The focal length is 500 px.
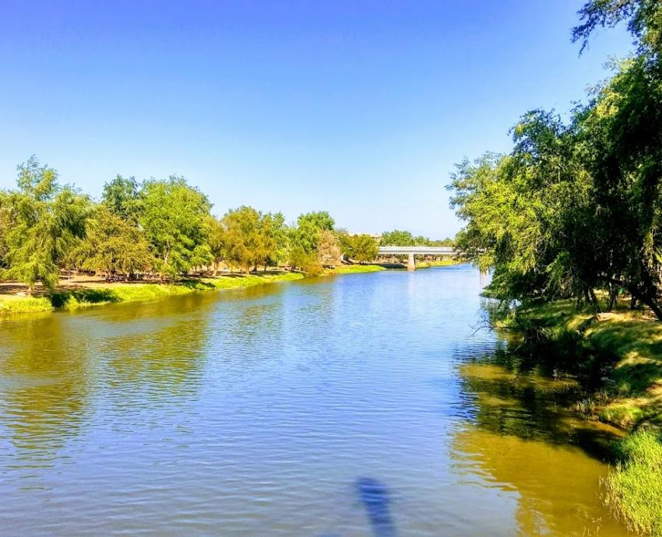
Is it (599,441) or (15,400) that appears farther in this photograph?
(15,400)

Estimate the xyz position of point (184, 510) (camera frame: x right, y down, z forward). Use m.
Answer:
(-3.50, 5.77, 11.86)

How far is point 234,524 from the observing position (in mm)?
11258

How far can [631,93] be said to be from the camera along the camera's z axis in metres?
12.1

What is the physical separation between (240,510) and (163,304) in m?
48.9

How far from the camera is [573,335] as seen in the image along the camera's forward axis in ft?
93.4

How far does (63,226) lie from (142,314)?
12.0 m

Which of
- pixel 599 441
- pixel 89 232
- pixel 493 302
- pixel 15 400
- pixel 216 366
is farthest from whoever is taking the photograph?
pixel 89 232

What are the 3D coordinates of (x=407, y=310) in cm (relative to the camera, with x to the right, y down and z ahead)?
(810, 440, 5244)

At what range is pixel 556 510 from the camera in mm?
11812

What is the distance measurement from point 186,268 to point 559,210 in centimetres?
6380

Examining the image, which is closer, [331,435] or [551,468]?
[551,468]

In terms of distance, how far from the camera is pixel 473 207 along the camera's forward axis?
109ft

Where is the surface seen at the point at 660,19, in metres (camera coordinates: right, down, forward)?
(7.62, -5.77, 11.48)

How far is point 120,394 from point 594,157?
67.8 feet

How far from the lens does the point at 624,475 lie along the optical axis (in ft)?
39.3

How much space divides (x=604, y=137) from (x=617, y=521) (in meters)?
10.8

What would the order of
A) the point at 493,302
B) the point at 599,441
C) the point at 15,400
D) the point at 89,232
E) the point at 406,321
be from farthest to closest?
the point at 89,232 > the point at 493,302 > the point at 406,321 > the point at 15,400 > the point at 599,441

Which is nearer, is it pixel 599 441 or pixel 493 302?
pixel 599 441

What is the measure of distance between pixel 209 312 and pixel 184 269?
26901 millimetres

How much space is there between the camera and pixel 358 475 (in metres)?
13.6

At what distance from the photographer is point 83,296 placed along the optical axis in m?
54.8

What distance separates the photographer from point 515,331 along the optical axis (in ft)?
124
